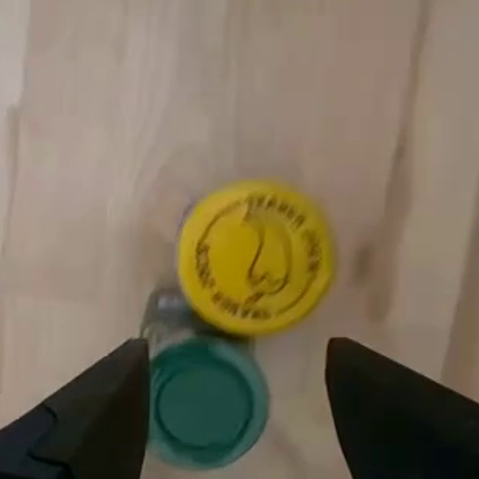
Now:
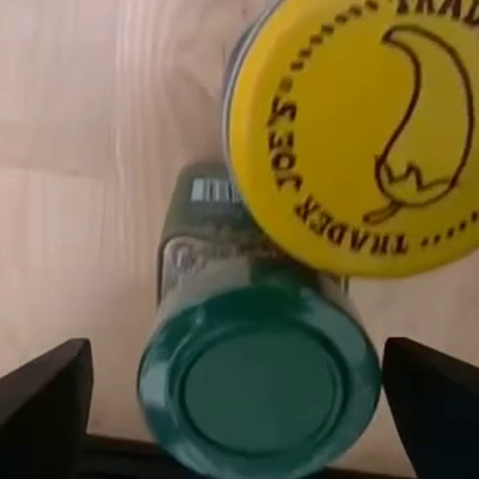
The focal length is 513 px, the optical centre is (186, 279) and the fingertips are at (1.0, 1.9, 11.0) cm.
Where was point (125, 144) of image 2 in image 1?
[111, 279]
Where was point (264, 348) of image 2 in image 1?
[202, 374]
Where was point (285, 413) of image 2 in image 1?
[219, 420]
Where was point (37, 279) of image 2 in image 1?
[42, 380]
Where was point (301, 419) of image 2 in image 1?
[225, 419]
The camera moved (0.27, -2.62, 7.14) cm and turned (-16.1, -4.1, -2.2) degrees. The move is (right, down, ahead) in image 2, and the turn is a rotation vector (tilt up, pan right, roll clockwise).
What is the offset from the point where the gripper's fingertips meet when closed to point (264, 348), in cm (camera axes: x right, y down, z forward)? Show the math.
Same point in image 1: (202, 374)
Lens distortion: small
Without the rotation = (202, 374) rotated by (16.1, 4.1, 2.2) degrees = (238, 230)
Parallax in y = 230 - 348 = -118 px
Pixels from centre = 230 - 279 = -49 px
Depth = (focal length * move down - pixels from centre * move ahead) / parallax = (513 * (-2.62) - (-49) * 7.14) / (-118) = (-1344.06 - (-349.86)) / (-118) = -994.2 / (-118) = 8.4 cm
Right of the camera = (x - centre x) * depth / focal length = (264 - 186) * 8.4 / 513 = 1.3 cm
Down from the camera = (y - centre y) * depth / focal length = (348 - 279) * 8.4 / 513 = 1.1 cm
Offset = (right, down, depth) - fingertips = (1.3, 1.1, 8.4) - (1.0, 1.9, 11.0) = (0.3, -0.8, -2.6) cm
Between the fingers? maybe
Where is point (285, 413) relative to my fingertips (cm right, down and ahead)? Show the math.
Same point in image 1: (219, 420)
Lens distortion: small
Without the rotation = (219, 420) rotated by (16.1, 4.1, 2.2) degrees = (252, 275)
Parallax in y = 275 - 413 = -138 px
Pixels from centre = 275 - 279 = -4 px
Depth = (focal length * move down - pixels from centre * move ahead) / parallax = (513 * (-2.62) - (-4) * 7.14) / (-138) = (-1344.06 - (-28.56)) / (-138) = -1315.5 / (-138) = 9.5 cm
Right of the camera = (x - centre x) * depth / focal length = (285 - 186) * 9.5 / 513 = 1.8 cm
Down from the camera = (y - centre y) * depth / focal length = (413 - 279) * 9.5 / 513 = 2.5 cm
Offset = (right, down, depth) - fingertips = (1.8, 2.5, 9.5) - (1.0, 1.9, 11.0) = (0.8, 0.6, -1.5) cm
Between the fingers? yes
